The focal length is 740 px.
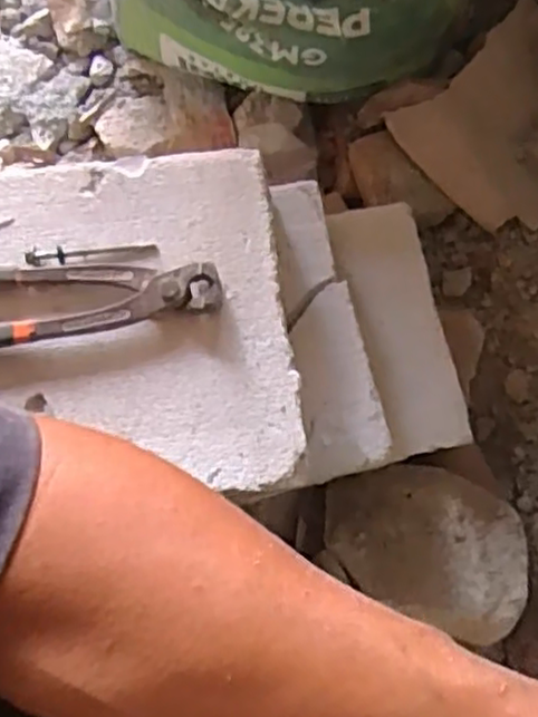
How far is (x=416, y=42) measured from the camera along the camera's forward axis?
57.9 centimetres

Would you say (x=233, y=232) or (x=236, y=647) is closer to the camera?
(x=236, y=647)

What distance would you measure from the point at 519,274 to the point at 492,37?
0.719 feet

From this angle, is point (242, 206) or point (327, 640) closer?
point (327, 640)

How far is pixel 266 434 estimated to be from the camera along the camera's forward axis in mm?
419

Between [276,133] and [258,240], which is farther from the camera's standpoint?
[276,133]

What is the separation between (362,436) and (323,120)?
36.3 centimetres

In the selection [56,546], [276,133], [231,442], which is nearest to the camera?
[56,546]

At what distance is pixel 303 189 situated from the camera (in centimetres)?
51.4

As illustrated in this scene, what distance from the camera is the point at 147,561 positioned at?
0.253m

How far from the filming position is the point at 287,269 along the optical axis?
512mm

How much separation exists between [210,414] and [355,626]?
0.590 feet

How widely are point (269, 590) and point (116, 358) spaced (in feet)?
0.676

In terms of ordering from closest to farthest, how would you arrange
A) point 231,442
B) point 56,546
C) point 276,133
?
point 56,546 → point 231,442 → point 276,133

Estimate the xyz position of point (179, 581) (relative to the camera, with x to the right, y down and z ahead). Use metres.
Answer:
(-0.028, 0.069, 0.253)

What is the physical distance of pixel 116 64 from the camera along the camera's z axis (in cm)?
71.2

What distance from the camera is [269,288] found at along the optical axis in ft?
1.426

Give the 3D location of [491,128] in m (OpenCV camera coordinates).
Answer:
(0.206, -0.212, 0.650)

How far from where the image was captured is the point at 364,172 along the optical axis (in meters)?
0.662

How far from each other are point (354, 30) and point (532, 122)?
0.222m

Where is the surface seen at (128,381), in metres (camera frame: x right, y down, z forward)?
(-0.077, 0.011, 0.428)

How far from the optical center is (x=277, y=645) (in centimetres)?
25.5

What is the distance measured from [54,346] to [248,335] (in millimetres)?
109
